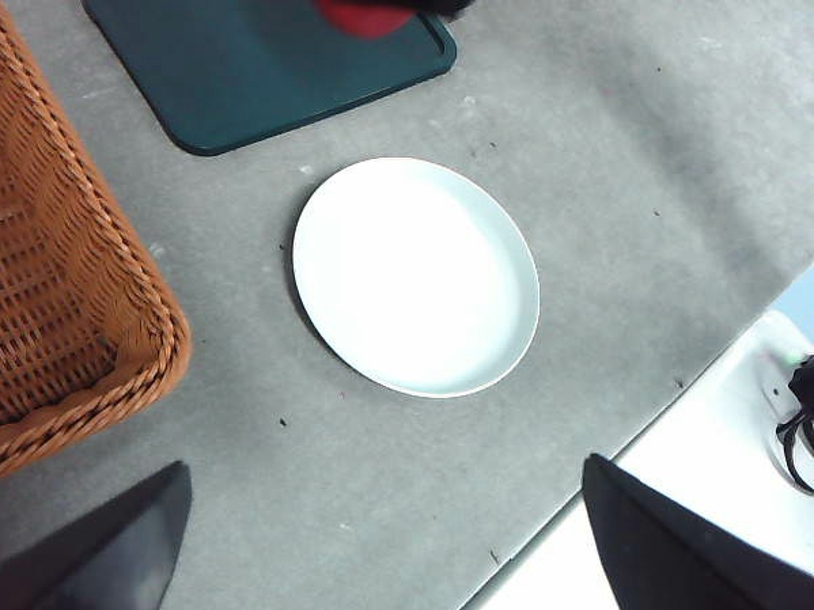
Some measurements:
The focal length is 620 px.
Depth-wise, along the approach, the plate @ (416, 279) lies in front of the fingers by 33 cm.
The lateral offset of the plate @ (416, 279) from the gripper fingertips is 2 cm right.
Looking down the gripper's axis, the fingertips are behind the brown wicker basket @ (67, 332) by 22 cm.
